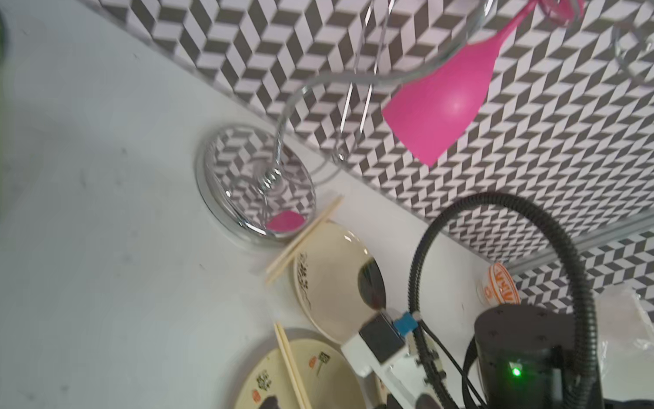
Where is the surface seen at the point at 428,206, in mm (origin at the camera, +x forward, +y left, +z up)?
(608, -214, -8)

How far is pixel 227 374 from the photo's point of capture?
256 millimetres

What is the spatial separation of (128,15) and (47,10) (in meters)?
0.073

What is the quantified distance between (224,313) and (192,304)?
3.1 cm

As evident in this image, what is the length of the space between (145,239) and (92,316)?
74 millimetres

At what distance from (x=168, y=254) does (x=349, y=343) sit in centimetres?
18.8

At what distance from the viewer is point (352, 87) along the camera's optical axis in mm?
436

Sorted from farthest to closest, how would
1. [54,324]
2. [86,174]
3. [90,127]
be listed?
[90,127] → [86,174] → [54,324]

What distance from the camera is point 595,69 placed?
39.2cm

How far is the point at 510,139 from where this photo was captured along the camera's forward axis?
0.476m

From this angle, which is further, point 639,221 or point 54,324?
point 639,221

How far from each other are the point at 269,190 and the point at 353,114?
0.606ft

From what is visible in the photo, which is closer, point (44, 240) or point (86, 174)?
point (44, 240)

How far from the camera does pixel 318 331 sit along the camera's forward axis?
345 mm

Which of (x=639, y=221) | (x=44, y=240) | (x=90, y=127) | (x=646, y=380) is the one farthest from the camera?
(x=639, y=221)

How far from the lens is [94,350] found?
0.210 meters

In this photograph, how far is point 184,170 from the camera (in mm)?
335

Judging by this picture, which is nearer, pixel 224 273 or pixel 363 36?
pixel 224 273

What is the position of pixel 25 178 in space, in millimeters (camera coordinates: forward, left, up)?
(237, 235, 17)

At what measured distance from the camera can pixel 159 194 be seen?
0.992 ft

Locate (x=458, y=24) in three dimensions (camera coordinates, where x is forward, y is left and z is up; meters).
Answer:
(0.365, -0.156, 0.196)

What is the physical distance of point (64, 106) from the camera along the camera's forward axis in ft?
0.936

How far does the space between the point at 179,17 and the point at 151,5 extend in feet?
0.095
